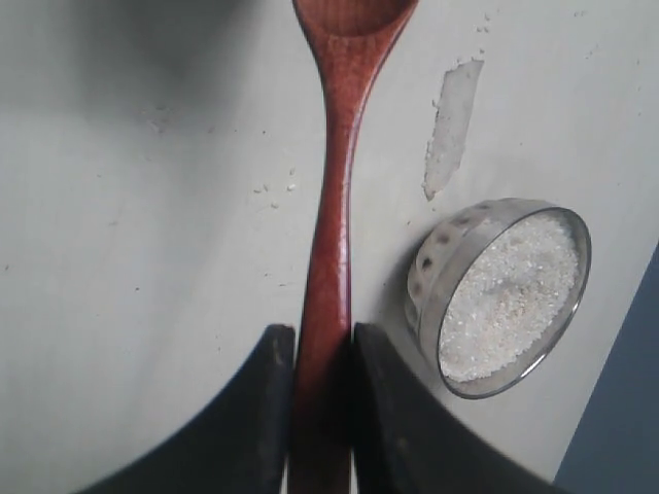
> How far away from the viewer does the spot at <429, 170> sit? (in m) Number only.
0.332
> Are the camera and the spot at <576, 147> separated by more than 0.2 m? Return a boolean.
True
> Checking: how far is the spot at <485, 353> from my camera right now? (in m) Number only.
0.350
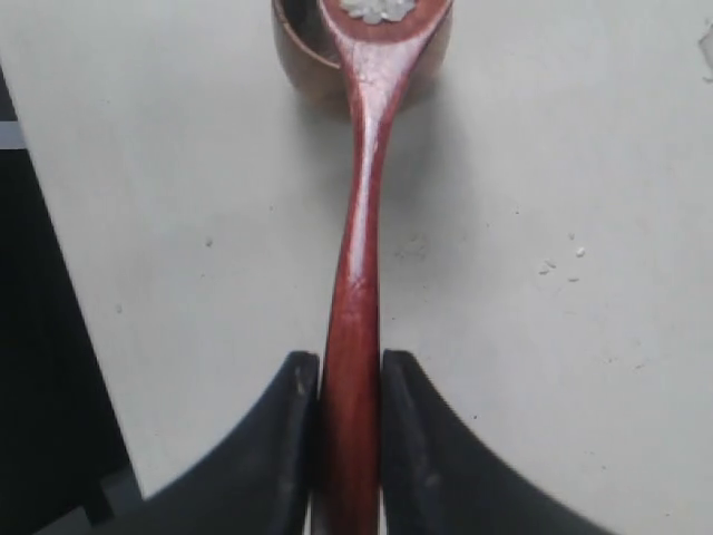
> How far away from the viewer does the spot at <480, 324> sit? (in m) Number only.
0.271
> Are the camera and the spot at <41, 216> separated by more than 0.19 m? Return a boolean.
True
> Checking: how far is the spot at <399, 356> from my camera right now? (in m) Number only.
0.114
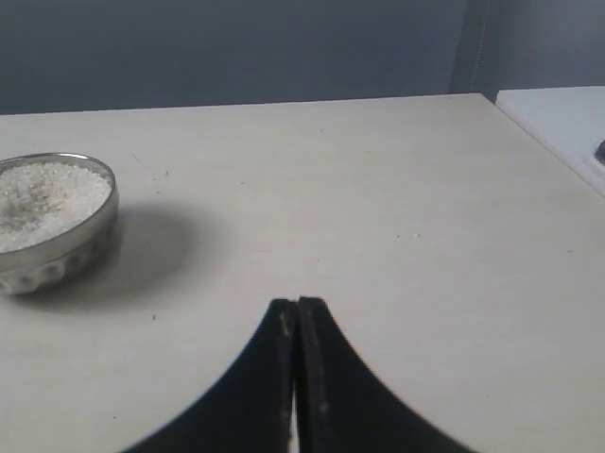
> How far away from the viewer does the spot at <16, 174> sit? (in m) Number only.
0.399
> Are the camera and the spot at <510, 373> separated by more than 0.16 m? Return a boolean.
True
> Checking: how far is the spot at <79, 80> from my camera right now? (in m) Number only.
0.832
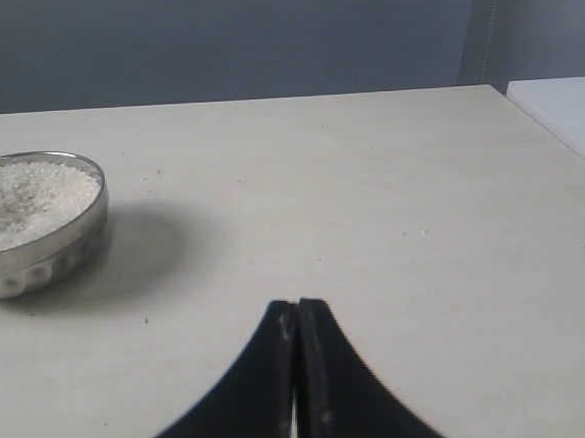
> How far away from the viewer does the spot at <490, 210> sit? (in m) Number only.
0.454
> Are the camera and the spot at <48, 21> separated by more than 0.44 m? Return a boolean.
True
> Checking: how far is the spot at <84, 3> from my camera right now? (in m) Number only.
0.785
